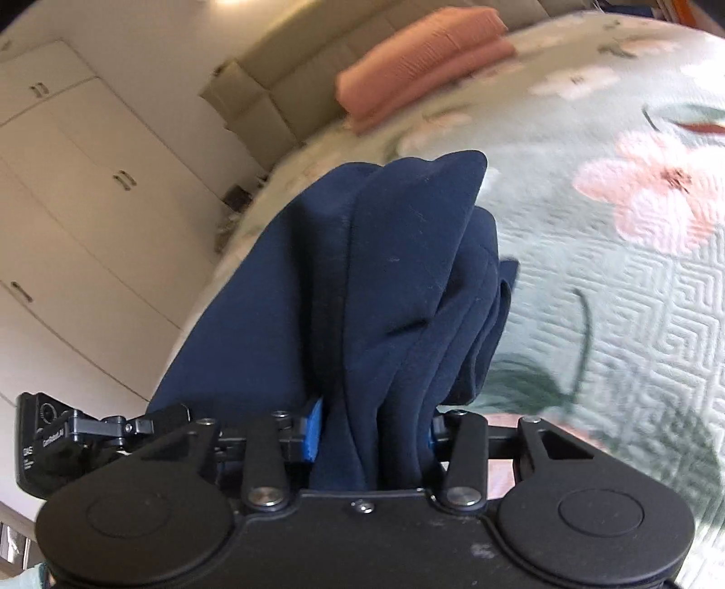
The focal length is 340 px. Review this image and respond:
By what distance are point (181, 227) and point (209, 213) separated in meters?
0.262

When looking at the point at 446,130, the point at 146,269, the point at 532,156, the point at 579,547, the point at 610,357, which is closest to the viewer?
the point at 579,547

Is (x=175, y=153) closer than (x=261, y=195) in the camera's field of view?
No

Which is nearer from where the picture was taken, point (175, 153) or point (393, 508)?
point (393, 508)

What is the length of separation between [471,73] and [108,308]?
1.669 metres

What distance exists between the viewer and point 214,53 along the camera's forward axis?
1278 millimetres

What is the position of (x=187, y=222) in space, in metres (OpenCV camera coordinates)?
(-1.058, -0.556, 1.734)

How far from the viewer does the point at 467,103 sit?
2.104ft

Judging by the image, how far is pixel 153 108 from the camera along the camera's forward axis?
1495 mm

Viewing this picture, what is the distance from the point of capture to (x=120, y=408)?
3.493ft

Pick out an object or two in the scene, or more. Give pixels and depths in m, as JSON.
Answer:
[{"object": "folded pink blanket", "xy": [422, 59], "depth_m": 0.786}, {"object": "floral quilted bedspread", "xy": [634, 290], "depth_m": 0.196}, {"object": "padded headboard", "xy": [281, 86], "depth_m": 1.299}]

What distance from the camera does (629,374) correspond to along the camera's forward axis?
0.553 ft

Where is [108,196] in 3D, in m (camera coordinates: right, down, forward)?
(-1.333, -0.620, 1.275)

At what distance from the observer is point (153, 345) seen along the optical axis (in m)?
1.330

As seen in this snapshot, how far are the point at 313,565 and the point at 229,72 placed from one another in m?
1.856

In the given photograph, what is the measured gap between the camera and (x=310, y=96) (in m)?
1.316

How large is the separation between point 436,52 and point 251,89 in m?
1.006

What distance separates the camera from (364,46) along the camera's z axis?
3.712 ft
